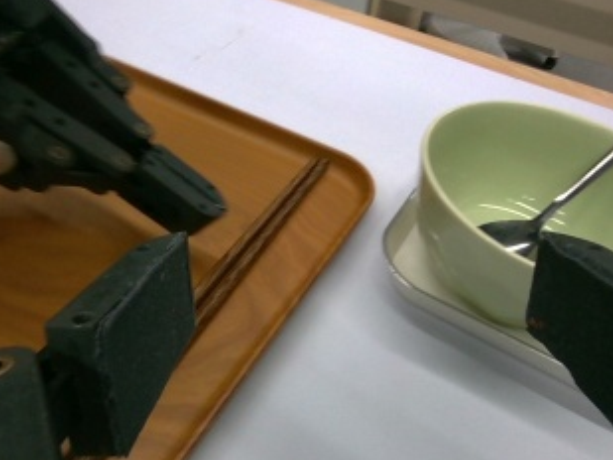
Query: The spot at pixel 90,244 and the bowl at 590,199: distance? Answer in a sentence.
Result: They're about 252 millimeters apart.
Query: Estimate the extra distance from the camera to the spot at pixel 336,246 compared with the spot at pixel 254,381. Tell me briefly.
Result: Roughly 38 millimeters.
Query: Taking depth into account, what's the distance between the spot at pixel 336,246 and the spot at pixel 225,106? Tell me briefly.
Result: Roughly 139 millimeters.
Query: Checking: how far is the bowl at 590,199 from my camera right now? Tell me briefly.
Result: Maybe 216 millimeters.
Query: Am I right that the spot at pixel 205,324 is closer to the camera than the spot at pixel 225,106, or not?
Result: yes
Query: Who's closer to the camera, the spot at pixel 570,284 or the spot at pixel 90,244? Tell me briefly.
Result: The spot at pixel 570,284.
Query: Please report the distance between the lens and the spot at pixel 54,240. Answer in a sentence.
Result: I'd say 211 millimeters.
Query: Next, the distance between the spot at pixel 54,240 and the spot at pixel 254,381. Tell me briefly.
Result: Roughly 121 millimeters.
